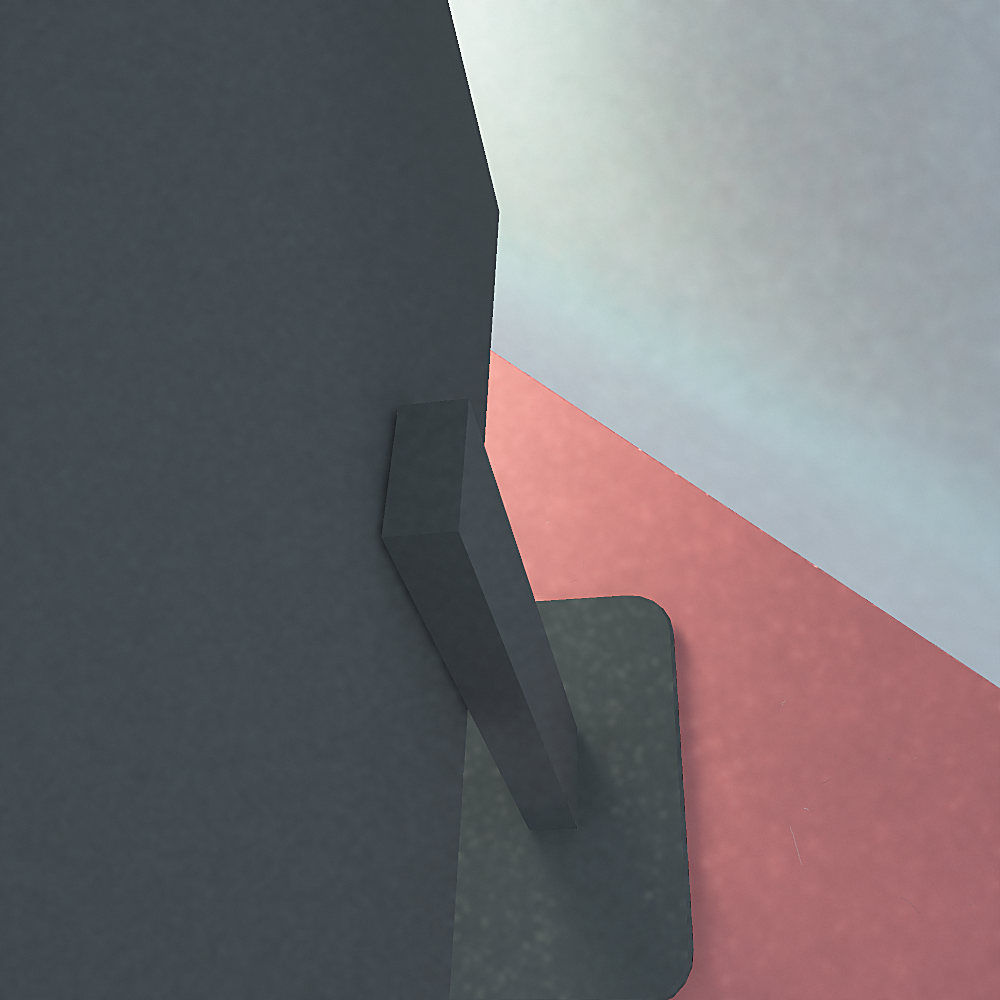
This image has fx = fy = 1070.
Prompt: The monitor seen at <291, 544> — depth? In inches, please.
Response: From the lens, the monitor seen at <291, 544> is about 10.4 in away.

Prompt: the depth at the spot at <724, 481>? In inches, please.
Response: The spot at <724, 481> is at a depth of 32.3 in.

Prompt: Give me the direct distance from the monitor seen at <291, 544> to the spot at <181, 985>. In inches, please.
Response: The vector from the monitor seen at <291, 544> to the spot at <181, 985> has a length of 4.1 in.

